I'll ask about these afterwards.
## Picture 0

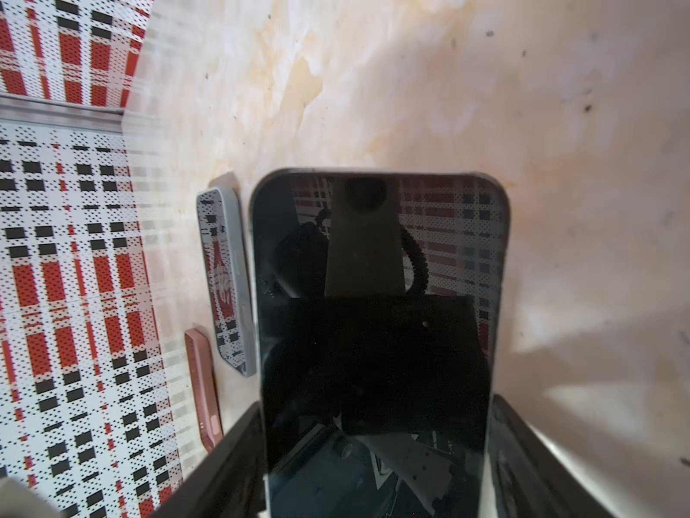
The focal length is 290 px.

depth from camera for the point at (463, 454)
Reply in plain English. About 8.3 centimeters.
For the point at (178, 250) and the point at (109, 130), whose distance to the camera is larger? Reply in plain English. Probably the point at (109, 130).
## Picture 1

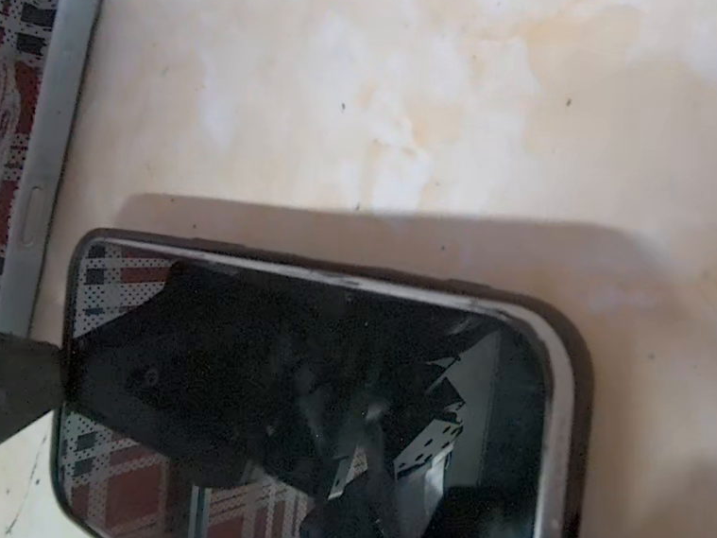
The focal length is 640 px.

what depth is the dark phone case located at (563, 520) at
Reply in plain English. About 10.0 centimeters from the camera.
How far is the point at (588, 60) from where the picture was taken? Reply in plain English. Roughly 10.9 centimeters from the viewpoint.
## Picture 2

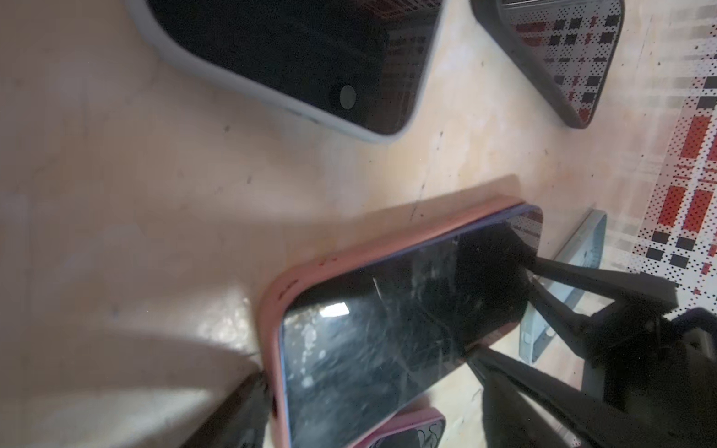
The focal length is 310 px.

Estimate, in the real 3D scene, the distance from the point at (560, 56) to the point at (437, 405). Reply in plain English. 19.1 centimeters
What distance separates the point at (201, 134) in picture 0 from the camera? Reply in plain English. Estimated at 28.3 centimeters.
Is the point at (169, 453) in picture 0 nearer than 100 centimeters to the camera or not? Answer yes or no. yes
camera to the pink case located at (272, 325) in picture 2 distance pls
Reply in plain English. That's 8.9 centimeters.
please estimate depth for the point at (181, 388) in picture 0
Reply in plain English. Close to 52.6 centimeters.
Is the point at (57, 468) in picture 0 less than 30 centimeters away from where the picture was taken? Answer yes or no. no
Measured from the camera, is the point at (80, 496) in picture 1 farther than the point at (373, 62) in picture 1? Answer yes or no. yes
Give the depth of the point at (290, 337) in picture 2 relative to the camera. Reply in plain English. Somewhere near 9.0 centimeters.
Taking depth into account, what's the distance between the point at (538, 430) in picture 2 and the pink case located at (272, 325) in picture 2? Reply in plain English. Around 7.0 centimeters.
